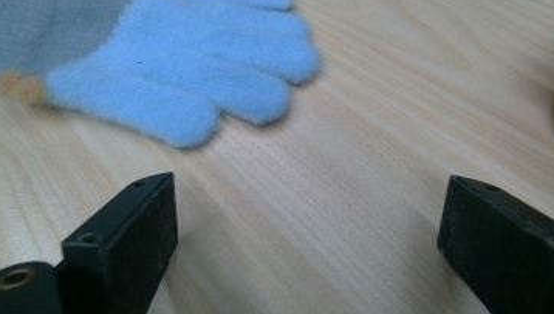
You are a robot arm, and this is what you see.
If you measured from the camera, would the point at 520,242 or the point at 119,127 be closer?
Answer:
The point at 520,242
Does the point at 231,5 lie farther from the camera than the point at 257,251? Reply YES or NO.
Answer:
YES
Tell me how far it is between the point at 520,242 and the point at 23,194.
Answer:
About 5.5 inches
